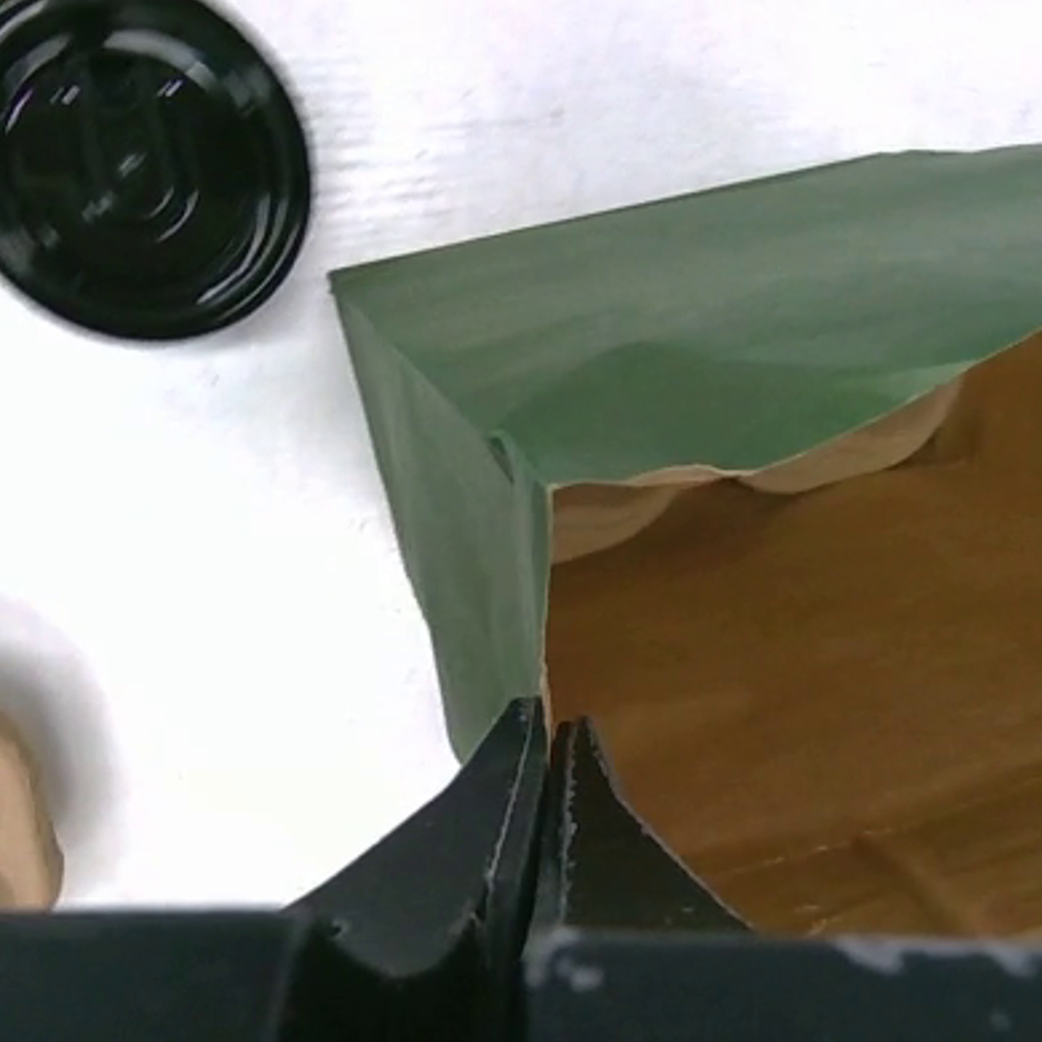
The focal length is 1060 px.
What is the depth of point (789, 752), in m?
0.253
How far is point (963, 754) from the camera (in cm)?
24.1
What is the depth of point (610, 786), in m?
0.110
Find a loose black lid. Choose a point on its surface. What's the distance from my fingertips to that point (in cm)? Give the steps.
Where the fingertips would meet: at (552, 731), depth ~ 14.9 cm
Loose black lid: at (121, 150), depth ~ 27.4 cm
Forward = object depth - fingertip depth = 27.4 - 14.9 = 12.5 cm
Right of the fingertips ~ -11.8 cm
Down from the fingertips ~ -13.8 cm
Straight-line distance = sqrt(forward**2 + right**2 + down**2) = sqrt(12.5**2 + (-11.8)**2 + (-13.8)**2) = 22.0 cm
